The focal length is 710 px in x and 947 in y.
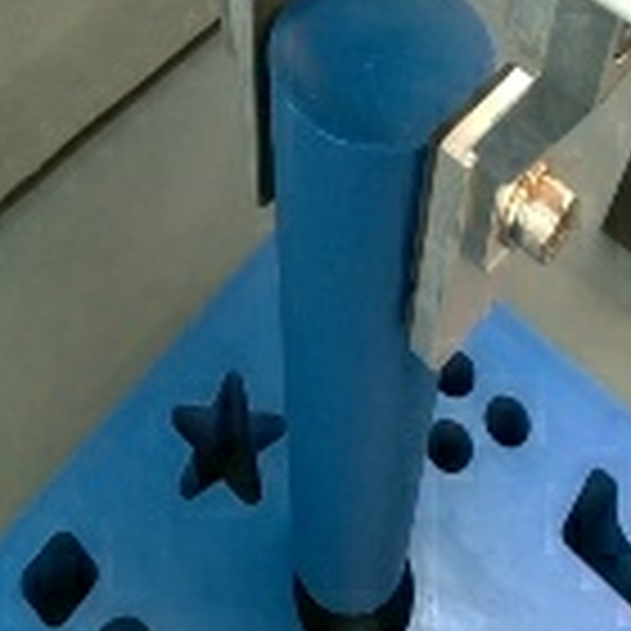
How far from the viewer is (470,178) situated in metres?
0.111

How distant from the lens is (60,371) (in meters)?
0.341

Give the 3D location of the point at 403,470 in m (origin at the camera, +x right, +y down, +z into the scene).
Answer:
(0.022, 0.030, 0.177)

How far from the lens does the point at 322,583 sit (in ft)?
0.702

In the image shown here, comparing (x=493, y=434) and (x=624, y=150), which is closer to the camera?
(x=493, y=434)

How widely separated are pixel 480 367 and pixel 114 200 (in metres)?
0.215

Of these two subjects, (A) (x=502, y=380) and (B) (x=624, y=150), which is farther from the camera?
(B) (x=624, y=150)

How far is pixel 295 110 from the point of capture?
0.119 metres

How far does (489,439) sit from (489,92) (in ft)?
0.566

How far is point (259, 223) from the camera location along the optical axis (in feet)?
1.276

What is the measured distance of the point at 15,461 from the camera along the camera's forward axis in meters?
0.318

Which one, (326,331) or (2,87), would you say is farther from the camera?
(2,87)

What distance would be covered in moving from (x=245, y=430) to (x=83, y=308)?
0.113 meters

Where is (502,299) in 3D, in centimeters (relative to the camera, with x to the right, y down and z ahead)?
(9.8, -0.6, 37.3)

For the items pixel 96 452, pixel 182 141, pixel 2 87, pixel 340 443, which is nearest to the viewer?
pixel 340 443

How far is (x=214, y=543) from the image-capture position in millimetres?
252

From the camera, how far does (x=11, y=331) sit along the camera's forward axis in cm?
35.1

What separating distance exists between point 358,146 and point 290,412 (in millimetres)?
71

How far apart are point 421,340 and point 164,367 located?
0.560 feet

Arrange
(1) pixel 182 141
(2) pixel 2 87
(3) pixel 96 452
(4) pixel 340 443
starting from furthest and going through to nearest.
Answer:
(1) pixel 182 141 > (2) pixel 2 87 > (3) pixel 96 452 > (4) pixel 340 443

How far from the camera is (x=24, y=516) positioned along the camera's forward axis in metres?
0.255

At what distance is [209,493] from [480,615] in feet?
0.338

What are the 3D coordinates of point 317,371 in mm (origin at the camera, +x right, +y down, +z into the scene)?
(1, 9, 152)
